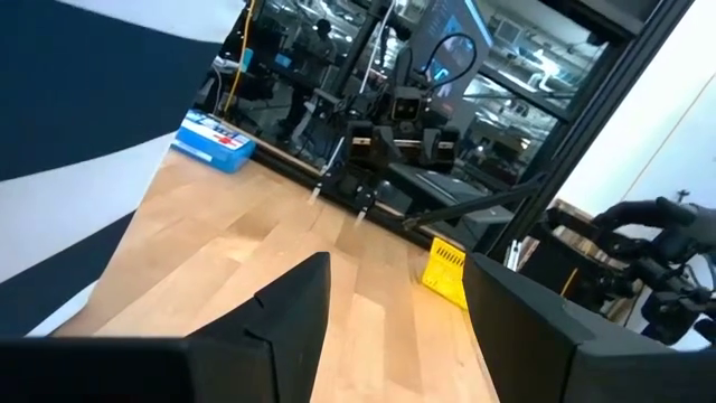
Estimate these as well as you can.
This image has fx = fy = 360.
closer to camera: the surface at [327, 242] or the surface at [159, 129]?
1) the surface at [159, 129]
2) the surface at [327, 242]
1
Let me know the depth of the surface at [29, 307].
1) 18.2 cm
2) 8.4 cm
1
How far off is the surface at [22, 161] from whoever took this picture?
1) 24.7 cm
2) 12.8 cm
2
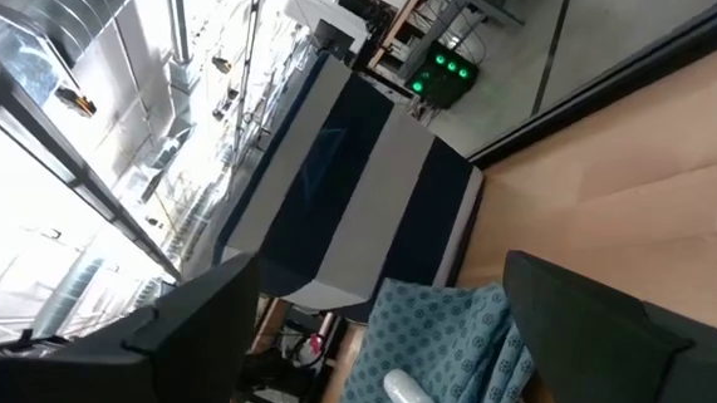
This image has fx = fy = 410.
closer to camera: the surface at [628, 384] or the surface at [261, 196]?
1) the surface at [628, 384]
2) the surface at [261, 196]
1
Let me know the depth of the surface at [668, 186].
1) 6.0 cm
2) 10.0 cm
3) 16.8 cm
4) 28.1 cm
4
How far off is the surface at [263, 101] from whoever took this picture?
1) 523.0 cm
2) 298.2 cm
1
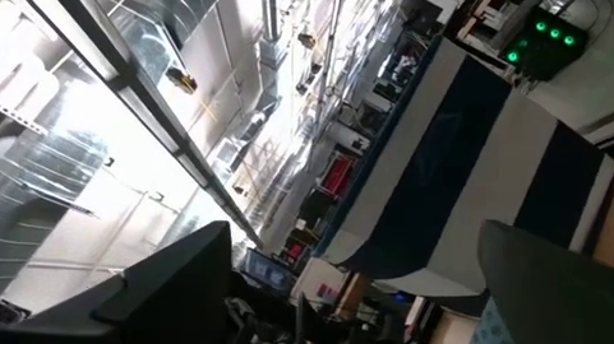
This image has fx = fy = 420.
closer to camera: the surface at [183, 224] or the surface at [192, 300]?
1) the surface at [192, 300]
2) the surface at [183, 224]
1
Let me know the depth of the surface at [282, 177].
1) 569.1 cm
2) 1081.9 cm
1
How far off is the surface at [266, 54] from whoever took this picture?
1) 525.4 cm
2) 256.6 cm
1
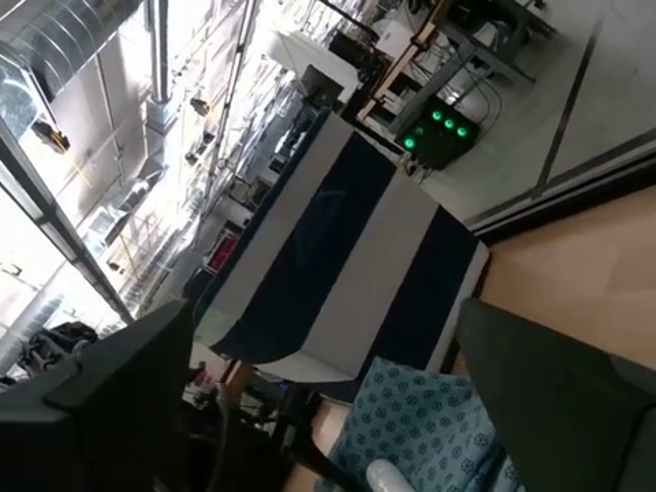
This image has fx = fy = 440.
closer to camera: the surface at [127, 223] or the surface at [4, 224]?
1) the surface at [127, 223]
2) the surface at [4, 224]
2
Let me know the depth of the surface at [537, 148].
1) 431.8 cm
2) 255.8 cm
2
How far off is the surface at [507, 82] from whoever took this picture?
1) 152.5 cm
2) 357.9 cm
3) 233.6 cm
2
